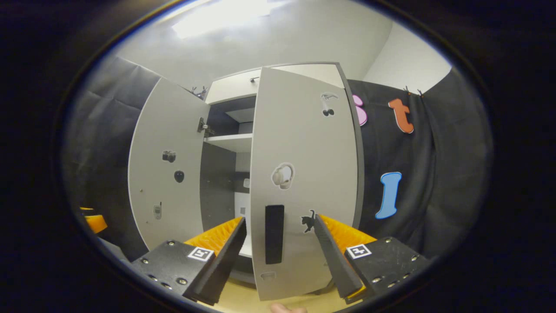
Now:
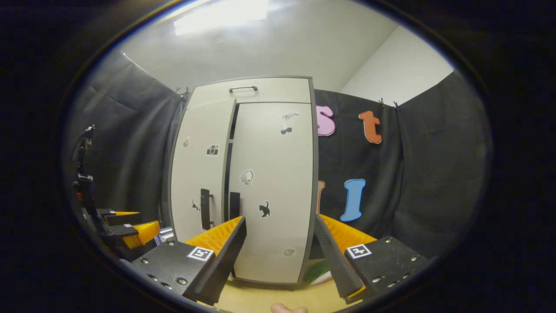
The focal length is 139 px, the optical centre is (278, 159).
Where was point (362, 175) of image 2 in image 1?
[397, 168]
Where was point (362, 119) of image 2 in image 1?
[392, 108]
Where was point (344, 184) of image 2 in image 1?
[381, 178]
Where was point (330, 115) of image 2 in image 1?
[360, 105]
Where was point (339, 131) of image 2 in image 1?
[372, 121]
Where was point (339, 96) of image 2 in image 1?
[365, 84]
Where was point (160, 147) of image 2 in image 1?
hidden
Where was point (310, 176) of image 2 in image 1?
[355, 167]
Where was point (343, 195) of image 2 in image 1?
[380, 191]
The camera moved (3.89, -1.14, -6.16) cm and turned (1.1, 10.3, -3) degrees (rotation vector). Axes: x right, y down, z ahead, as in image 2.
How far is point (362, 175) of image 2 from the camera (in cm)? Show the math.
In image 1: (397, 168)
Lens distortion: too large to triangulate
Depth by eye ≈ 74.4 cm
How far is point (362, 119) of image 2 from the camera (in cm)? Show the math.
In image 1: (392, 108)
Lens distortion: too large to triangulate
Depth by eye ≈ 77.1 cm
